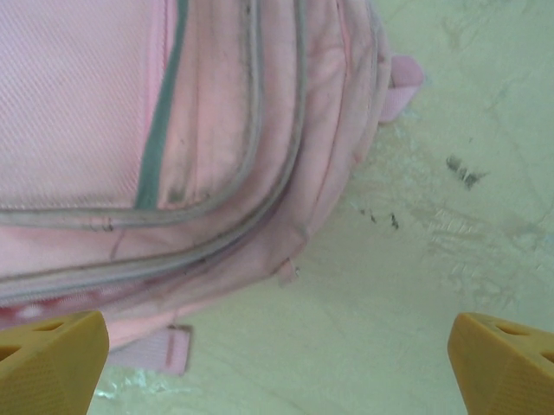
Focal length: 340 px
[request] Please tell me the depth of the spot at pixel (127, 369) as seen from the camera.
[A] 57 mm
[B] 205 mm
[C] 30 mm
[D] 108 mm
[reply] B
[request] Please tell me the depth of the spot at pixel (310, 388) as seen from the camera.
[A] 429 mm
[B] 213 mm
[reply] B
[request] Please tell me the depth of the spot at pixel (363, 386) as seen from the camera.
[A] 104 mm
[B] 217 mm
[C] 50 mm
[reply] B
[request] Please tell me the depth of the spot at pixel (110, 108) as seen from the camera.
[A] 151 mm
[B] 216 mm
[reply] A
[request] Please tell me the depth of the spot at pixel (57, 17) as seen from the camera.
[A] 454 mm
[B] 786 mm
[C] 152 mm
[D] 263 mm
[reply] C
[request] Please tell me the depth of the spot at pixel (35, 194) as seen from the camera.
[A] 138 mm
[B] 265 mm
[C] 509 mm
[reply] A
